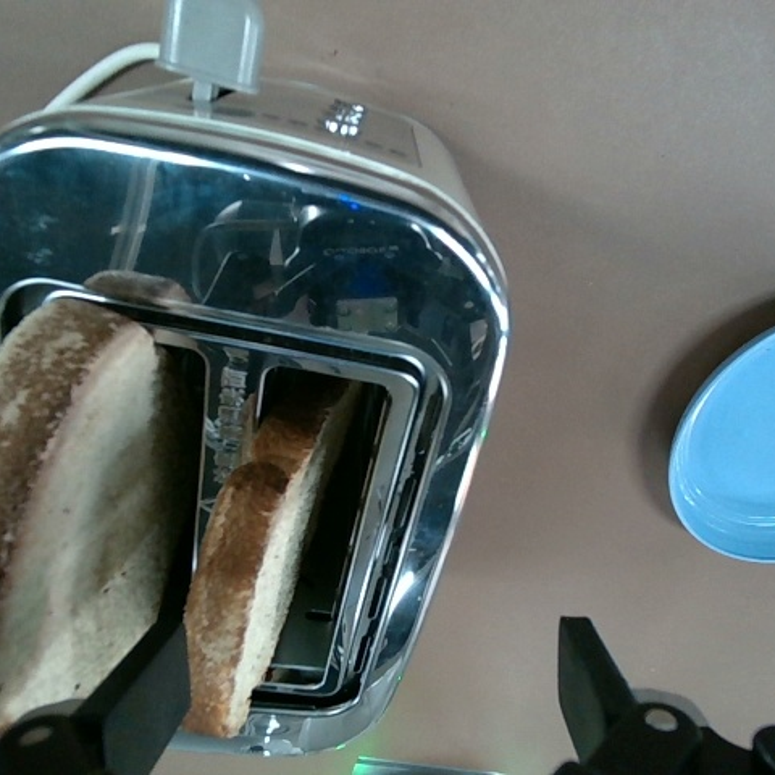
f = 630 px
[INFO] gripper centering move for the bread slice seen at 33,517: Left 6.4 cm; up 4.2 cm
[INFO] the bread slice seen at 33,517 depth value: 12.1 cm
